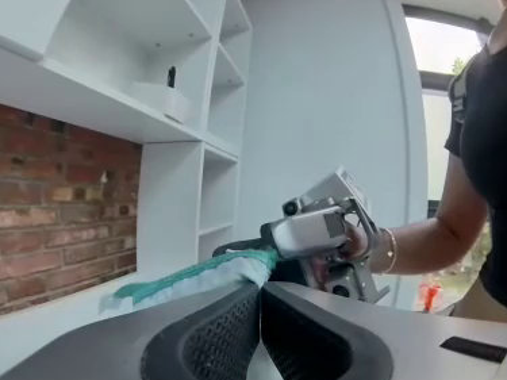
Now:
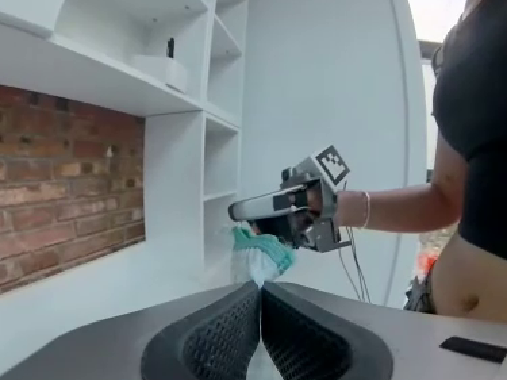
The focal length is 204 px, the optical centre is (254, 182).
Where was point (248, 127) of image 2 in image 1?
[247, 158]
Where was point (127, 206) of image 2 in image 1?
[119, 234]
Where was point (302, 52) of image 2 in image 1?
[303, 83]
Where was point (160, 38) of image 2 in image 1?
[161, 66]
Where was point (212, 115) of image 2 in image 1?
[212, 146]
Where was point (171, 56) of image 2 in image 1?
[171, 85]
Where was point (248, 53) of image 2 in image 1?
[250, 84]
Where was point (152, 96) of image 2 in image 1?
[149, 124]
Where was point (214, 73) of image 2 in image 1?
[215, 103]
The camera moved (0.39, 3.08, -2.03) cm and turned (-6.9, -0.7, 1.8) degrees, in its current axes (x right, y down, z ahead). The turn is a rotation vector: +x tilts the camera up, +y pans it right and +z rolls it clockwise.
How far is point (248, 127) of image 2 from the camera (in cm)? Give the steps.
Same point in image 1: (247, 158)
Lens distortion: small
Corrected for the turn = (247, 158) rotated by (6.9, 0.7, -1.8) degrees = (248, 133)
Shift in y = 133 - 127 = 6 px, too small to triangulate
Depth ≈ 93.6 cm
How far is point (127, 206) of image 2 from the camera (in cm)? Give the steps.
Same point in image 1: (119, 234)
Lens distortion: too large to triangulate
Depth ≈ 66.7 cm
